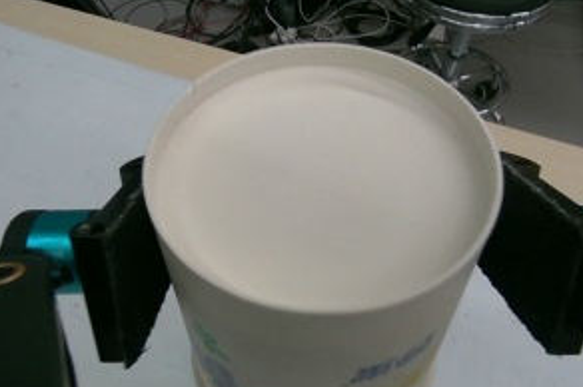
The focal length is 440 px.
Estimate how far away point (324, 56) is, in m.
0.10
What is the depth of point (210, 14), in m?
1.65
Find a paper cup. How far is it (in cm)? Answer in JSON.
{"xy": [322, 168], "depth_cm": 8.5}
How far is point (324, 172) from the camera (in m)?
0.09
